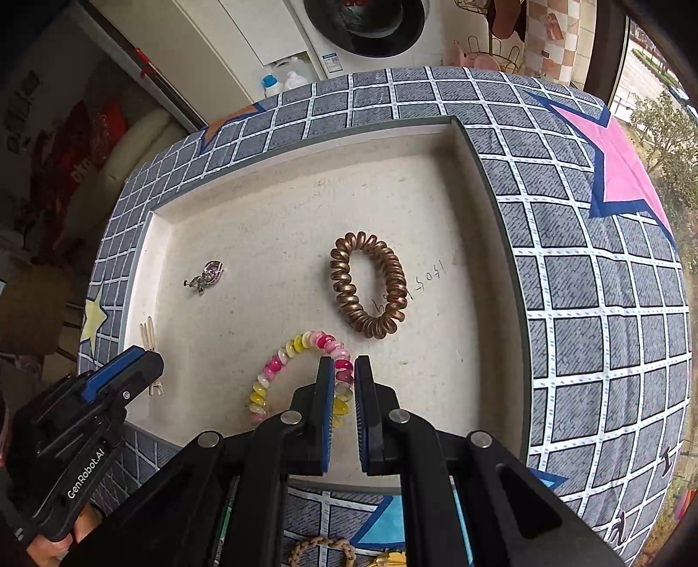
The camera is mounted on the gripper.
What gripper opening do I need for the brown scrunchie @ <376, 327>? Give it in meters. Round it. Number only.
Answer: 0.04
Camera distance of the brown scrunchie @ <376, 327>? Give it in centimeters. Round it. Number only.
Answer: 14
